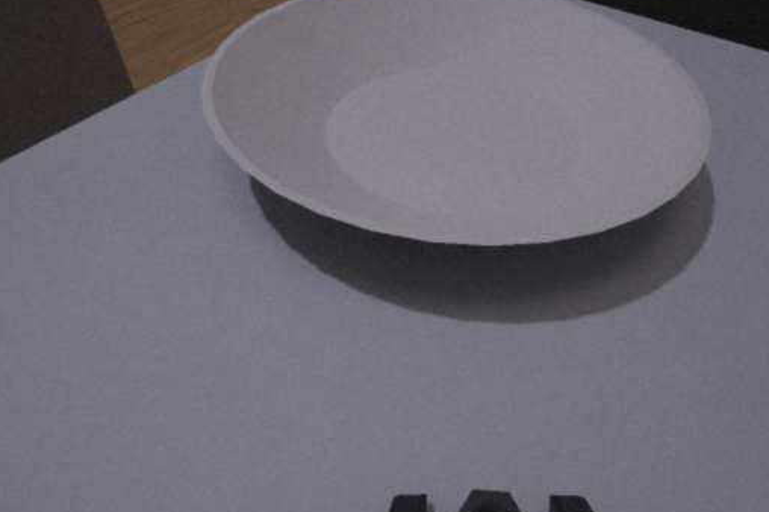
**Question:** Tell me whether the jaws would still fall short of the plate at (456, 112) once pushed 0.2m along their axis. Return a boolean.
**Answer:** false

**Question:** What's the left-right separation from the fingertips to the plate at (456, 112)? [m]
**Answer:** left 0.004m

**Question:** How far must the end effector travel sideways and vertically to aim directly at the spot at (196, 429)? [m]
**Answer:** left 0.064m; up 0.010m

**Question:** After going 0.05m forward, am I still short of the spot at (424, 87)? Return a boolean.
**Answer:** true

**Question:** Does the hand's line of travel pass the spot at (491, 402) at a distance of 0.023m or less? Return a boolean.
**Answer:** true

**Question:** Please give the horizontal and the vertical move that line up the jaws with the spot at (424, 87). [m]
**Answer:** left 0.016m; up 0.100m

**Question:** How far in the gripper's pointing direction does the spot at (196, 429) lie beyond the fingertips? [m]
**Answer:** about 0.011m

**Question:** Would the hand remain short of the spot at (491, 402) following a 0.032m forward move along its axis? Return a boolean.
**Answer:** false

